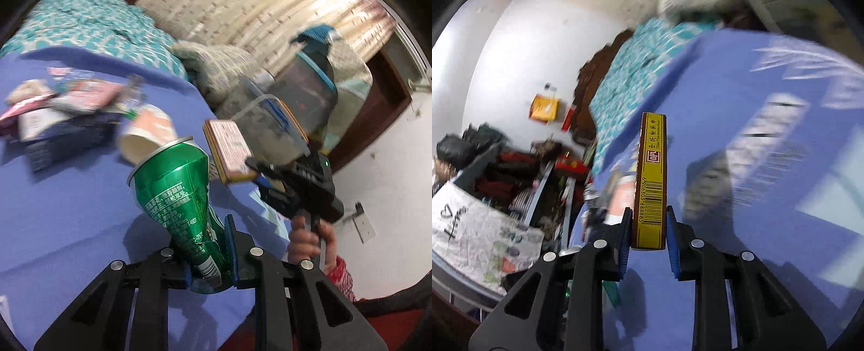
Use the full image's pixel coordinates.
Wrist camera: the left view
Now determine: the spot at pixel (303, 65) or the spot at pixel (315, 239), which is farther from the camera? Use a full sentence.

Comparing the spot at pixel (315, 239) and the spot at pixel (303, 65), the more distant object is the spot at pixel (303, 65).

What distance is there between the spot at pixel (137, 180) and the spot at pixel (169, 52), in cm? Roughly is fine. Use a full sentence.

The 3D distance between the spot at pixel (137, 180) and the spot at pixel (169, 52) comes to 89 cm.

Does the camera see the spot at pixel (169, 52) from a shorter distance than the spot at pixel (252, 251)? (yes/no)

no

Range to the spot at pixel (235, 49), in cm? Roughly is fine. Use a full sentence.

The spot at pixel (235, 49) is at a depth of 81 cm.

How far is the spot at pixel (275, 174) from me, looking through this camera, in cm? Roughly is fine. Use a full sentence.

The z-distance from the camera to the spot at pixel (275, 174) is 22 cm.

